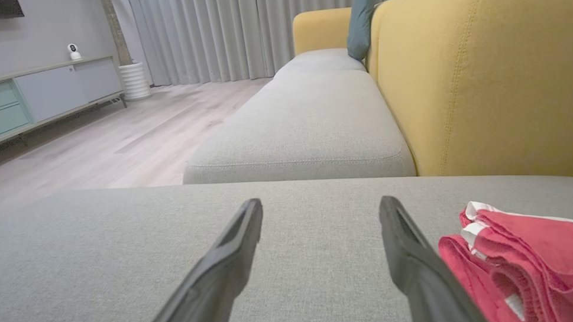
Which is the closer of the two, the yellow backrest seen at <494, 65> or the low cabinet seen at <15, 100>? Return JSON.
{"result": "yellow backrest"}
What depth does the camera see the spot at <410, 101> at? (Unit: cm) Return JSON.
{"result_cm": 72.2}
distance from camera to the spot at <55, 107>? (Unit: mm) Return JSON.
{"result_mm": 2373}
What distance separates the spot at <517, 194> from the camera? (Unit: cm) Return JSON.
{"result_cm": 37.3}
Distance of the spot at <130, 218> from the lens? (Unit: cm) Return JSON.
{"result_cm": 44.5}
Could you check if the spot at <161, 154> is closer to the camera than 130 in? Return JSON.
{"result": true}
